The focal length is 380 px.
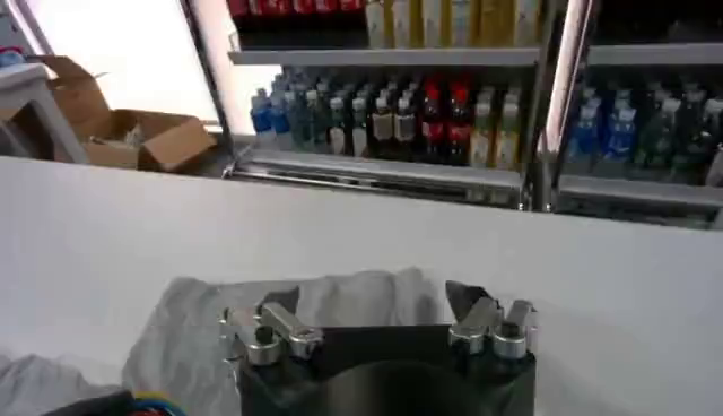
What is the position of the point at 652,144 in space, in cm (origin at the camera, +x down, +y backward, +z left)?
(-17.0, -88.7, -68.7)

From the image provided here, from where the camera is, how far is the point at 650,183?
91.2cm

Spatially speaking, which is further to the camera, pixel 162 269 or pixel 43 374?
pixel 162 269

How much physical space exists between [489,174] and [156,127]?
2025mm

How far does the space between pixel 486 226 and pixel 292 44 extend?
3.203 feet

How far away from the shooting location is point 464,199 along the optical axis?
1.066 meters

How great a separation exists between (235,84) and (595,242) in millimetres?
2063

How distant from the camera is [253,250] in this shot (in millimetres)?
287

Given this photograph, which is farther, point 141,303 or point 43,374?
point 141,303

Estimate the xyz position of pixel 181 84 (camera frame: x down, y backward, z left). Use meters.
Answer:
(-0.751, -2.132, 1.059)

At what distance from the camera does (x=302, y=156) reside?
1221mm

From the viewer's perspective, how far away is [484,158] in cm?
106.2

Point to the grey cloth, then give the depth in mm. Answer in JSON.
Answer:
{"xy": [353, 301], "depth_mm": 238}

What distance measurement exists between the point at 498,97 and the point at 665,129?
0.396m

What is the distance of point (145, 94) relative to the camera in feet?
7.481

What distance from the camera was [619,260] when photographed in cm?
24.4

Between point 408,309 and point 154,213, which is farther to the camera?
point 154,213

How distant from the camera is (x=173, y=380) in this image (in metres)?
0.205
